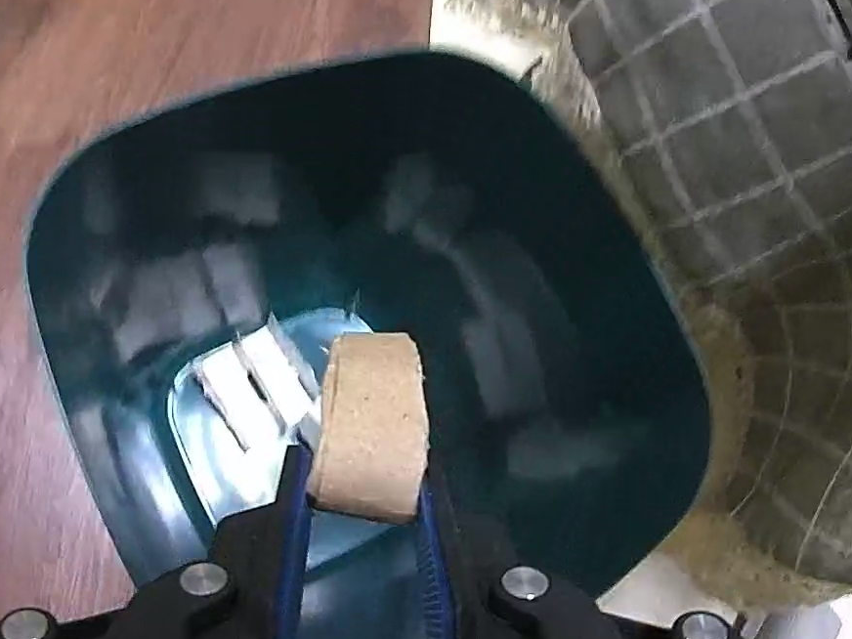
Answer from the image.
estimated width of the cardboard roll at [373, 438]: 2.0 centimetres.
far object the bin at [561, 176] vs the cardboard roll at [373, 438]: The bin.
